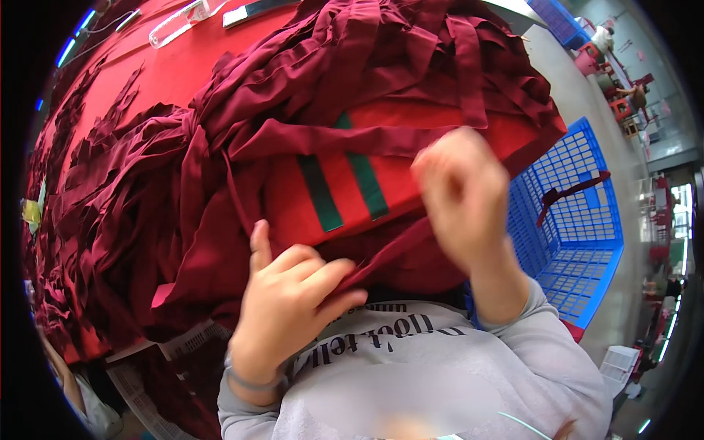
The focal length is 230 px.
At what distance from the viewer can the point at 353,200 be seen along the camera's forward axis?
0.246 meters

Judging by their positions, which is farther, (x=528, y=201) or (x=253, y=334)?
(x=528, y=201)

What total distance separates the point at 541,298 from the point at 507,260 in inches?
5.14

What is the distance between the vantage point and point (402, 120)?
0.262 metres

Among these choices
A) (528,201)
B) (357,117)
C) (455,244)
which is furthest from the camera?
(528,201)

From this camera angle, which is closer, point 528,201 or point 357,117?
point 357,117

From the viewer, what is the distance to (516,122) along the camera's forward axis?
11.50 inches

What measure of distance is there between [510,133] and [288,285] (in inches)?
14.73

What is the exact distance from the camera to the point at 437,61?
25.9 centimetres

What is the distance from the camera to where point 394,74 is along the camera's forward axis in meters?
0.256

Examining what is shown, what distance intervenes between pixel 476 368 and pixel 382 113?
0.306 m

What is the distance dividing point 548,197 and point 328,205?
1477 millimetres

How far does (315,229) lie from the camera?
0.239m

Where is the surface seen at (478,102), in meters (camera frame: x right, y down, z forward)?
(0.170, -0.184, 0.273)

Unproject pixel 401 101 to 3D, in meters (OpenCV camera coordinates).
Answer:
(0.047, -0.162, 0.262)

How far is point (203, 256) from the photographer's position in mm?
182

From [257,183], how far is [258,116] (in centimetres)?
7.5

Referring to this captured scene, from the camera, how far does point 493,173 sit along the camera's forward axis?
136 mm

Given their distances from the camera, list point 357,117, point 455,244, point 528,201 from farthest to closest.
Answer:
1. point 528,201
2. point 357,117
3. point 455,244

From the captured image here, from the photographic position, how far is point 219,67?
0.752ft

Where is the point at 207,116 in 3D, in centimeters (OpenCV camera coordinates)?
(-16.6, -11.3, 17.2)

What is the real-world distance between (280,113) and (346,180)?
10.9cm
